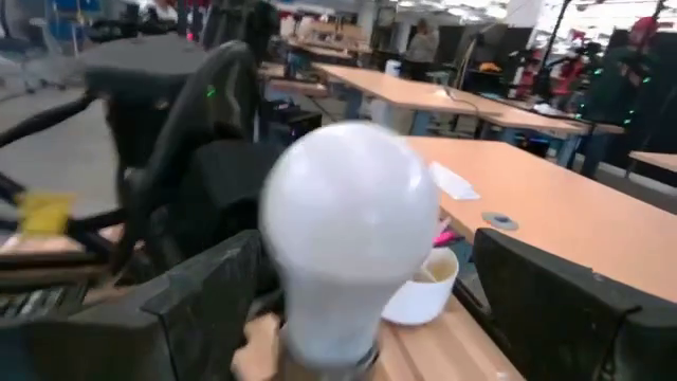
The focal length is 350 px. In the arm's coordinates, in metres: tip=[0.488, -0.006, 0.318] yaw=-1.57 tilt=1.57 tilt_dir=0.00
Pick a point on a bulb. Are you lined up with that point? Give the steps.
Bulb: pixel (349, 199)
Going straight down, the gripper lands at: (368, 250)
Gap right in the image: about -0.009 m
Gap up in the image: about -0.001 m
Image right, in the arm's axes = (cos(yaw), sin(yaw)) = (cos(-1.57), sin(-1.57)) = (0.001, -1.000)
Image up, in the arm's axes = (-sin(yaw), cos(yaw)) = (1.000, 0.001)
Move = gap right * image right + gap up * image up = -0.009 * (0.001, -1.000) + (-0.001) * (1.000, 0.001) = (-0.001, 0.009) m
Goal = tip + move = (0.488, -0.006) + (-0.001, 0.009) = (0.487, 0.003) m
Length of the move = sqrt((-0.001)^2 + 0.009^2) = 0.009 m
Lined up (within 0.02 m)? 0.009 < 0.02, so yes
